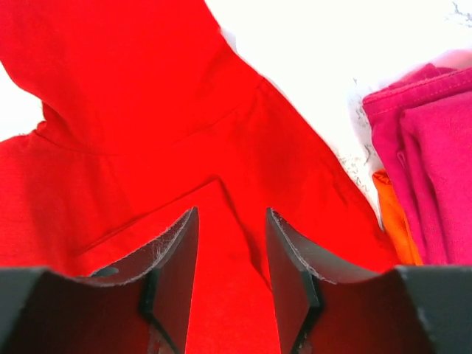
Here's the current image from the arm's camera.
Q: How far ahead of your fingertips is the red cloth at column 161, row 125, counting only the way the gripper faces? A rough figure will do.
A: The red cloth at column 161, row 125 is 10 centimeters ahead.
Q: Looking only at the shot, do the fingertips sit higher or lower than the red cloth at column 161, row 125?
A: The fingertips are lower in the shot.
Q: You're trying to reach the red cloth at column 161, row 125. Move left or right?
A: My answer: left.
